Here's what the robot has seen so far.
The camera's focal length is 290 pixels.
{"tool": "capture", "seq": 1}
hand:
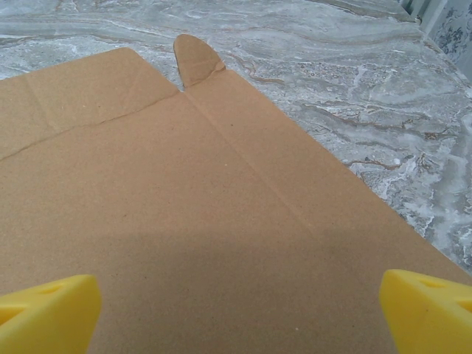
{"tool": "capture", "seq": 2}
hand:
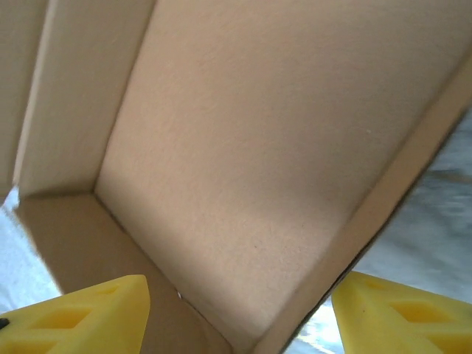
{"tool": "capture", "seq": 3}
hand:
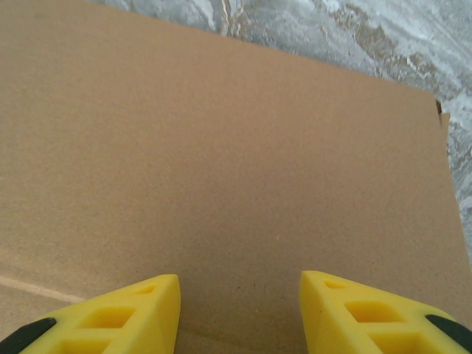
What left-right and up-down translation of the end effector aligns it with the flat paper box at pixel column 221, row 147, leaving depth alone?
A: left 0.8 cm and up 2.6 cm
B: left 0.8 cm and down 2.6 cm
A
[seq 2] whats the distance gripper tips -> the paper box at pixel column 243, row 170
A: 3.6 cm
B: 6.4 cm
B
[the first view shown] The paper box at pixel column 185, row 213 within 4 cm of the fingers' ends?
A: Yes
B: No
B
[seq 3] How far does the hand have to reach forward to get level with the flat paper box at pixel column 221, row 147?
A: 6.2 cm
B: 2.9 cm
A
